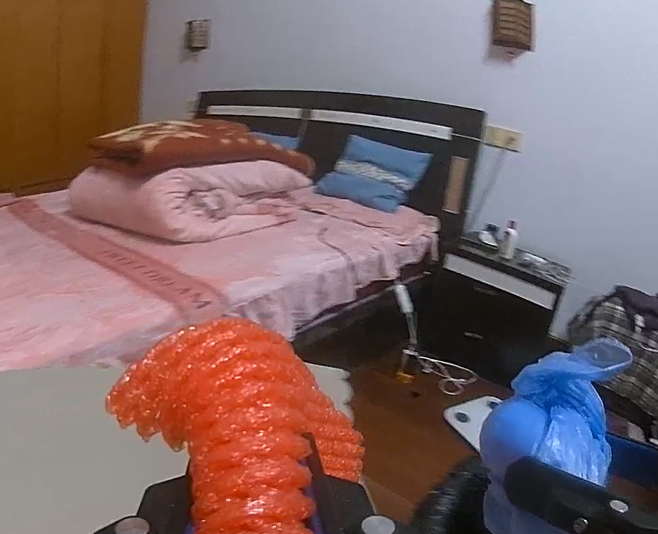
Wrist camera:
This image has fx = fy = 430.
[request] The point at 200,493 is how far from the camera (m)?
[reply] 0.08
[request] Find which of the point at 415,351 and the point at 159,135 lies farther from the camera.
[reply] point at 415,351
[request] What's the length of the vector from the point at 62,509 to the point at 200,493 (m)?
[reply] 0.34
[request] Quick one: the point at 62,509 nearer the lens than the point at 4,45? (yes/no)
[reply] yes
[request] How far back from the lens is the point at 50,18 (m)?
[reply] 2.32
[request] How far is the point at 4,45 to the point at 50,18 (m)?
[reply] 0.41
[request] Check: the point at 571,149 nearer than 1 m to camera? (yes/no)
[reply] no
